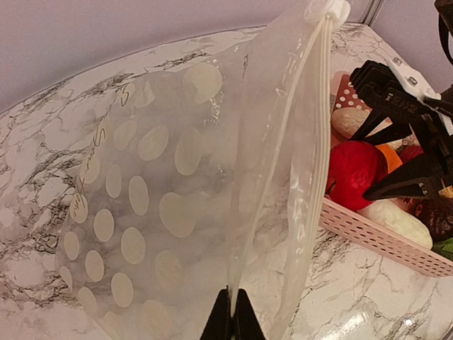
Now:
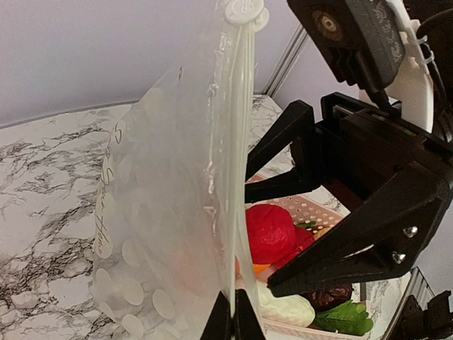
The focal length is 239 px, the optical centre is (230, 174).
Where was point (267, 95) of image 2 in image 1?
[365, 24]
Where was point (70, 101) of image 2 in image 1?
[168, 33]
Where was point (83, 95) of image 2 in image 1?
[181, 26]
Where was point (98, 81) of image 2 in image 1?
[196, 11]
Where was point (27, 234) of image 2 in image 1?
[137, 155]
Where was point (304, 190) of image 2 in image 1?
moved
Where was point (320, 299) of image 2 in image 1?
[437, 226]
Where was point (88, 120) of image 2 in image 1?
[190, 47]
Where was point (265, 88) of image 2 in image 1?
[361, 17]
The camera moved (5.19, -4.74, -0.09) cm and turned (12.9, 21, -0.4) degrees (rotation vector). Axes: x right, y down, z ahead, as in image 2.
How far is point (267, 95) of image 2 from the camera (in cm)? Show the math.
In image 1: (365, 24)
Lens distortion: too large to triangulate
Depth by eye: about 74.8 cm
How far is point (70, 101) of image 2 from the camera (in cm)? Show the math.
In image 1: (168, 33)
Lens distortion: too large to triangulate
Depth by eye: about 40.6 cm
